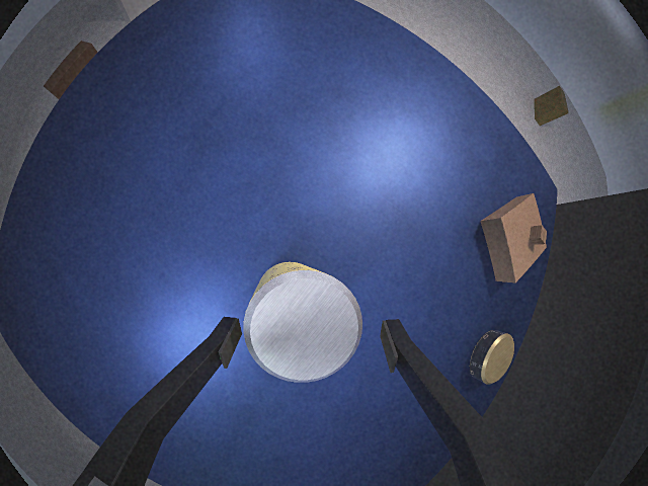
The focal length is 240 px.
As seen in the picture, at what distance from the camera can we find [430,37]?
112.4 centimetres

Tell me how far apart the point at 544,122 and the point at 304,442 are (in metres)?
2.682

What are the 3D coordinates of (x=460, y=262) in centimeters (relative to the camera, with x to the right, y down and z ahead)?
(18.4, 2.7, 28.5)

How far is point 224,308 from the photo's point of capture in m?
0.222

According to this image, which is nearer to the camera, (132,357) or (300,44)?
(132,357)

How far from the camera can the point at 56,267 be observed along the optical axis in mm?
169

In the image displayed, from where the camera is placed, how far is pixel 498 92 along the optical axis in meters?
1.242

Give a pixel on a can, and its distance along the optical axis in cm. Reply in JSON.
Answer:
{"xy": [302, 323], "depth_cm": 11.8}

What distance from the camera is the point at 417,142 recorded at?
10.99 inches

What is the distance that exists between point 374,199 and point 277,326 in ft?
0.623

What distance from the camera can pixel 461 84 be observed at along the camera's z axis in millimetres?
312

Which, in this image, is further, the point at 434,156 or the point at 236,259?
the point at 434,156

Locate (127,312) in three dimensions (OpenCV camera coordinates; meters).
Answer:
(-0.222, 0.078, 0.196)

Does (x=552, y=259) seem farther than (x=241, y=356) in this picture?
Yes

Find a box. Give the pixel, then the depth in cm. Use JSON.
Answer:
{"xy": [512, 238], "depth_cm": 26.2}

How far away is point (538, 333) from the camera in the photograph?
34.0cm

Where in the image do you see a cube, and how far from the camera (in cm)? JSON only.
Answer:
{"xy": [538, 235], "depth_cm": 25.8}

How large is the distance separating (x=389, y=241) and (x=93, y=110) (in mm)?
450

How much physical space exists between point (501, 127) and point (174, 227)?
0.552 metres

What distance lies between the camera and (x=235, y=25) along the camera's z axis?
0.232 m
